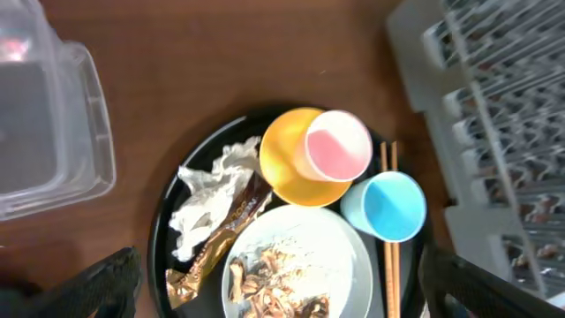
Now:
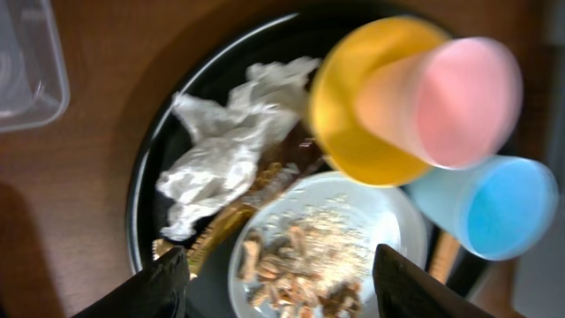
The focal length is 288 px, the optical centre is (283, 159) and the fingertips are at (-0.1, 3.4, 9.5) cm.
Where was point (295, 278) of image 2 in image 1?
[271, 292]
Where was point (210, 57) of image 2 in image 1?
[199, 144]
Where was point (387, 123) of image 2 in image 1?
[306, 165]
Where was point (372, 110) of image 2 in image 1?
[299, 162]
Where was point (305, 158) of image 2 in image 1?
[259, 194]
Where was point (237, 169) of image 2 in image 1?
[219, 205]
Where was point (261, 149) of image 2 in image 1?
[234, 194]
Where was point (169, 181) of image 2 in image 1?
[176, 218]
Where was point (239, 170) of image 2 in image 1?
[220, 206]
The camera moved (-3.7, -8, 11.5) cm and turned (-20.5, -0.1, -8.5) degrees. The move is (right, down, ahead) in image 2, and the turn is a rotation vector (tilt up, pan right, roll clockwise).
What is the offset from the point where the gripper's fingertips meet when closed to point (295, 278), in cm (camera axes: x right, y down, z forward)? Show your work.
Match in image 1: (271, 292)
Lens distortion: small
Corrected for the turn = (271, 292) rotated by (20.5, 0.1, 8.5) degrees = (262, 178)
Shift in y = 178 - 278 = -100 px
Pixels from centre = 178 - 159 = 19 px
Depth = (focal length * move down - pixels from centre * move ahead) / shift = (288 * (-8) - 19 * 11.5) / (-100) = (-2304 - 218.5) / (-100) = -2522.5 / (-100) = 25.2 cm
Right of the camera = (x - centre x) * depth / focal length = (295 - 283) * 25.2 / 288 = 1.0 cm
Down from the camera = (y - centre y) * depth / focal length = (278 - 159) * 25.2 / 288 = 10.4 cm
From the fingertips = (right, down, depth) - fingertips = (1.0, 10.4, 25.2) - (-0.1, 3.4, 9.5) = (1.1, 7.0, 15.7) cm
Is that point where the fingertips would close? no
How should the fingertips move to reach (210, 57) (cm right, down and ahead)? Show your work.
Match in image 1: (199, 144)
Lens distortion: small
Corrected for the turn = (199, 144) rotated by (20.5, 0.1, 8.5) degrees = (203, 20)
Shift in y = 20 - 57 = -37 px
Pixels from centre = 20 - 159 = -139 px
Depth = (focal length * move down - pixels from centre * move ahead) / shift = (288 * (-8) - (-139) * 11.5) / (-37) = (-2304 - (-1598.5)) / (-37) = -705.5 / (-37) = 19.1 cm
Right of the camera = (x - centre x) * depth / focal length = (210 - 283) * 19.1 / 288 = -4.8 cm
Down from the camera = (y - centre y) * depth / focal length = (57 - 159) * 19.1 / 288 = -6.8 cm
From the fingertips = (right, down, depth) - fingertips = (-4.8, -6.8, 19.1) - (-0.1, 3.4, 9.5) = (-4.7, -10.2, 9.6) cm
Is that point where the fingertips would close? no
